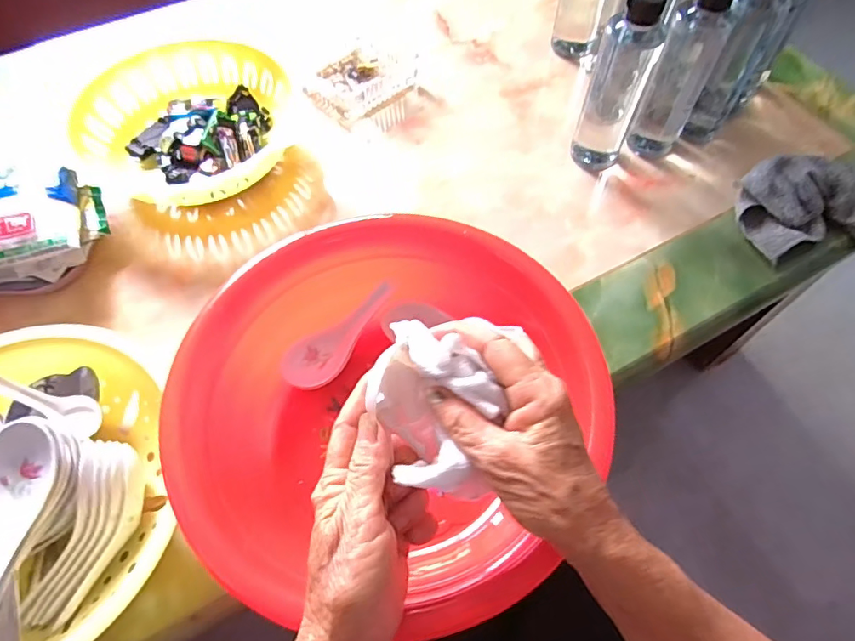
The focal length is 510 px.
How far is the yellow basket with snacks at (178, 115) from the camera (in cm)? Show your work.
Edges: (67, 135), (284, 135)
True size ≈ 24.2 cm
Apparent size = 284 - 67 = 217 px
Depth = focal length · true size / apparent size = 510 · 24.2 / 217 = 56.9 cm
